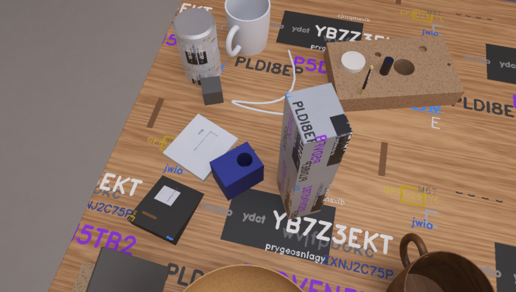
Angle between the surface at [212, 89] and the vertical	90°
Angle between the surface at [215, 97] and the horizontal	90°
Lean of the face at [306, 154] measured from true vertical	0°
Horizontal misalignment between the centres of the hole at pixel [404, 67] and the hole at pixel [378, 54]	0.048 metres
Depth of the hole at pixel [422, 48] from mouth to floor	0.005 metres
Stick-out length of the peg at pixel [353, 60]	0.008 metres
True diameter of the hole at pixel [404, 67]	0.035 metres
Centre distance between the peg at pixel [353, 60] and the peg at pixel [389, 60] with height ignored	0.054 metres
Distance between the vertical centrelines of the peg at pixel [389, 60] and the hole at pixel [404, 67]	0.037 metres
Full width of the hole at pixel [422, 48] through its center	0.014 metres
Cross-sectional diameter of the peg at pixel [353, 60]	0.040 metres
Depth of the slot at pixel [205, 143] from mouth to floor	0.003 metres
